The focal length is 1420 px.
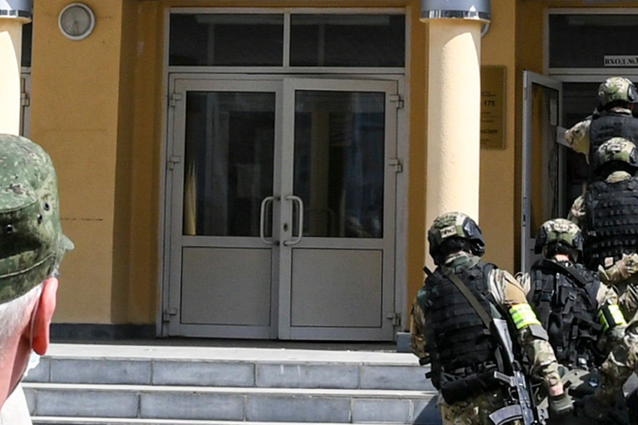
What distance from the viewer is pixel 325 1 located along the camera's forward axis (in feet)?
40.5

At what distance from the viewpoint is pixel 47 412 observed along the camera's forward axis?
9015 mm

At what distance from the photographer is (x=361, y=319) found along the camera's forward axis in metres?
12.3

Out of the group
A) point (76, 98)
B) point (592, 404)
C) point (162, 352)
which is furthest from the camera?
point (76, 98)

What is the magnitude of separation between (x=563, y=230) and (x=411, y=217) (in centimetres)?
439

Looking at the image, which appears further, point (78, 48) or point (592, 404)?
point (78, 48)

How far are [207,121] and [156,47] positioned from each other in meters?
0.79

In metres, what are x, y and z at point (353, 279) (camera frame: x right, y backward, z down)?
(0.30, -12.37, 0.59)

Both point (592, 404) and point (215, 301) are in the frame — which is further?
point (215, 301)

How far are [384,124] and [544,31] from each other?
1.59m

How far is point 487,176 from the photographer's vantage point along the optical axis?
11688mm

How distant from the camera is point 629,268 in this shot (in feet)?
27.3

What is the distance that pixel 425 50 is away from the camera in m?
12.2

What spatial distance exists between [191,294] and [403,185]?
2098 millimetres

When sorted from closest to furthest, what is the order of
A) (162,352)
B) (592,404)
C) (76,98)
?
(592,404), (162,352), (76,98)

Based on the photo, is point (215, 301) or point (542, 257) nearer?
point (542, 257)

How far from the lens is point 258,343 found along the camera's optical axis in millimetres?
12168

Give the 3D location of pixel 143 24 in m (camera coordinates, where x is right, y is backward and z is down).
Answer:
(-1.51, -12.36, -1.62)

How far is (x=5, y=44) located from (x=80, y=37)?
197 cm

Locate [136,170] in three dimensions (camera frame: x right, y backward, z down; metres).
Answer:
(-1.59, -12.37, -0.36)

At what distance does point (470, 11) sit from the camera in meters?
9.72

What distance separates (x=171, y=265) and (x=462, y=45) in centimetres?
393

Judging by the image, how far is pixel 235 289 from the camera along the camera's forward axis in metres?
12.5
